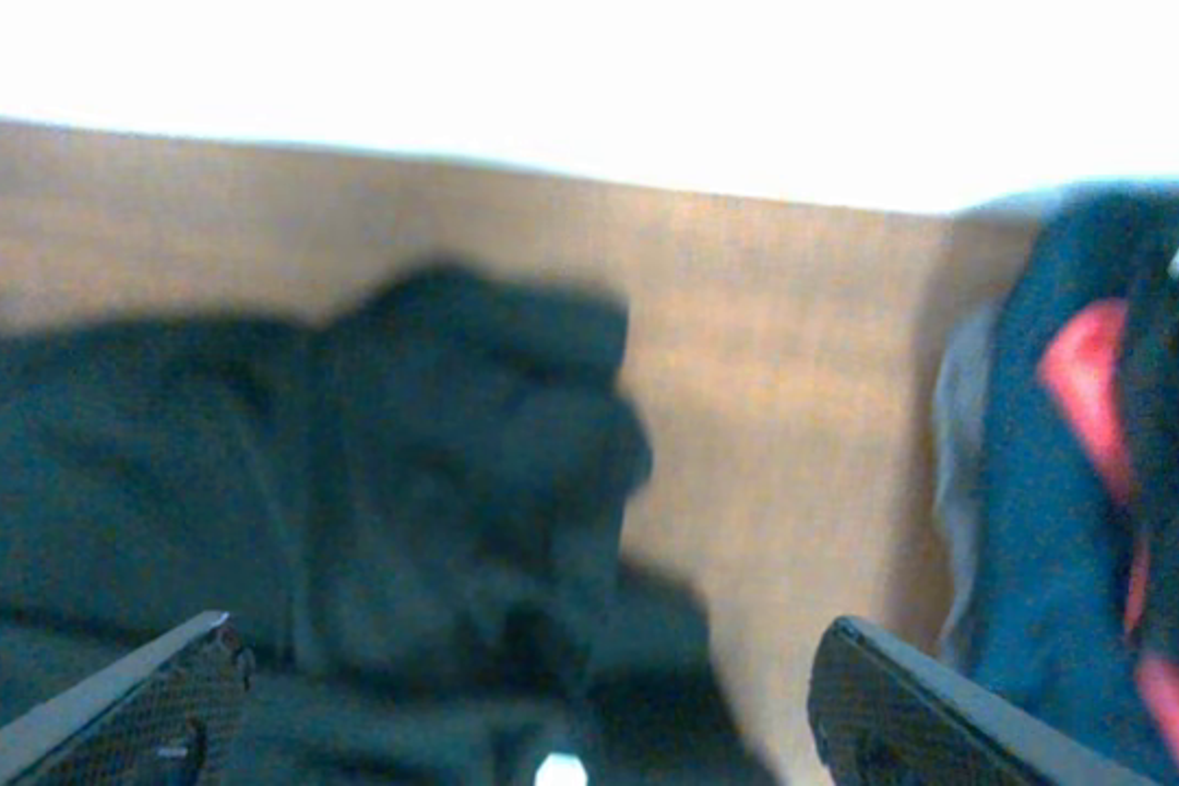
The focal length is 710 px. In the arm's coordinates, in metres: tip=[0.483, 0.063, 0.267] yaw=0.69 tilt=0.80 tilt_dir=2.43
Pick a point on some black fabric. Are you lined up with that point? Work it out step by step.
Black fabric: pixel (352, 481)
Where the gripper would land if it went straight down: (620, 653)
Gap right in the picture ≈ -0.146 m
Gap up in the picture ≈ 0.089 m
Picture right, in the arm's axes = (cos(yaw), sin(yaw)) = (cos(0.69), sin(0.69)) = (0.771, 0.637)
Picture up, in the arm's axes = (-sin(yaw), cos(yaw)) = (-0.637, 0.771)
Move = gap right × picture right + gap up × picture up = -0.146 × (0.771, 0.637) + 0.089 × (-0.637, 0.771) = (-0.169, -0.024) m
New position = tip + move = (0.483, 0.063) + (-0.169, -0.024) = (0.314, 0.039) m
Length of the move = √((-0.169)² + (-0.024)²) = 0.171 m
Lined up (within 0.02 m)? 0.171 ≥ 0.02, so no
